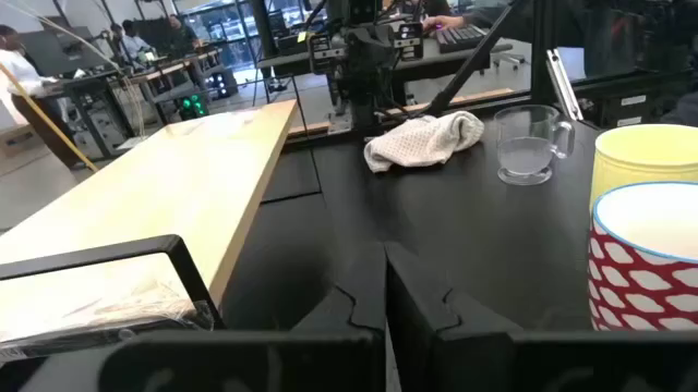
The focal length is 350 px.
Q: What's the depth to the spot at pixel <648, 92>? Tell me briefly.
A: 68.3 centimetres from the camera.
Q: In this picture, how far from the camera is the spot at pixel <552, 121>? Tell me briefly.
A: Roughly 43.6 centimetres.
Q: what is distance of the spot at pixel <117, 270> to the camera
Tell me briefly.
A: Approximately 18.3 centimetres.
Q: What depth would a depth sensor at the camera report for the spot at pixel <69, 194>? Answer in a sentence.
A: I'd estimate 31.8 centimetres.
